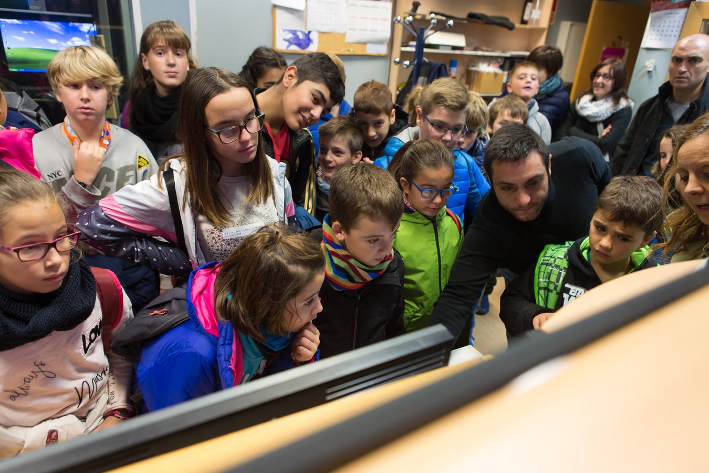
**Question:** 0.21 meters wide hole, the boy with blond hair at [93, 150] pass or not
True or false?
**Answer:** False

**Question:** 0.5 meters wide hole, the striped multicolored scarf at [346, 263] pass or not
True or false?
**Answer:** True

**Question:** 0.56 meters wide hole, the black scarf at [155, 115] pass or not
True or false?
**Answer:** True

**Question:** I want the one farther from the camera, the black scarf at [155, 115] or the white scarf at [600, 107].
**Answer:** Of the black scarf at [155, 115] and the white scarf at [600, 107], the more distant from the viewpoint is the white scarf.

